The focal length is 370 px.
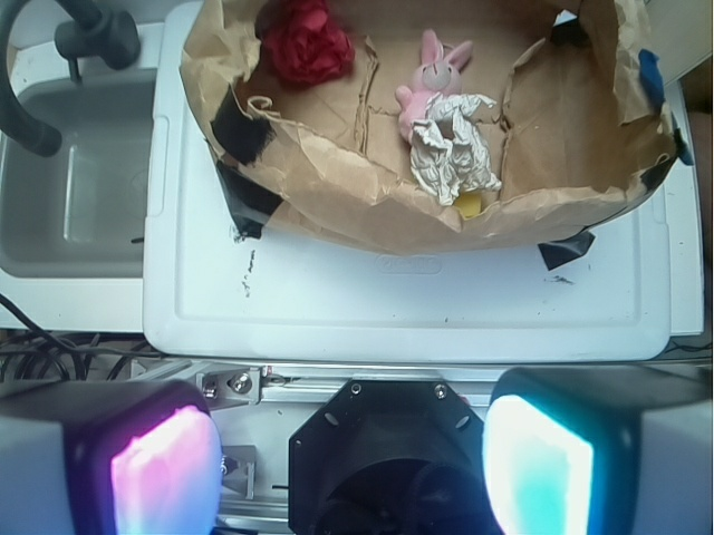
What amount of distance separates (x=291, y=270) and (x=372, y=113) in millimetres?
133

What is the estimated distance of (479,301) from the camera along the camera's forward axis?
269 mm

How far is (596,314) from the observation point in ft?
0.870

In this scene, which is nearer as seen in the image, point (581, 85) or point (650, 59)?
point (650, 59)

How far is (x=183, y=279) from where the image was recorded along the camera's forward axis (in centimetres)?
28.0

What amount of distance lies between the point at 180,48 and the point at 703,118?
449 millimetres

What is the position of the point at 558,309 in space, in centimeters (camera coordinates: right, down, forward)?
(16.2, 2.7, 26.7)

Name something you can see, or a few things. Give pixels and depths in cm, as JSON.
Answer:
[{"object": "grey sink", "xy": [78, 180], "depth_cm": 37.1}, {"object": "bunny", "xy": [434, 76], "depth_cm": 24.0}, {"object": "white plastic lid", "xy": [391, 302], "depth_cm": 27.2}, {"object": "black faucet", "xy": [95, 33], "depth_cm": 27.3}]

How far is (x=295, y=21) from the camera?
23.8cm

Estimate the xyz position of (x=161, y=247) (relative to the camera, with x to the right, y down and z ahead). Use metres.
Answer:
(-0.138, -0.019, 0.281)

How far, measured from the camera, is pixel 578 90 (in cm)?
26.1

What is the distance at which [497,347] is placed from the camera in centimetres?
26.6

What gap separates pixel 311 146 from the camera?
6.16 inches

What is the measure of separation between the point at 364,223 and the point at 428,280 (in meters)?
0.120

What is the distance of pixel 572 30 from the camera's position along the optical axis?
0.833 ft

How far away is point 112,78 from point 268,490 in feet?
1.225

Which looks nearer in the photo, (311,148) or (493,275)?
(311,148)
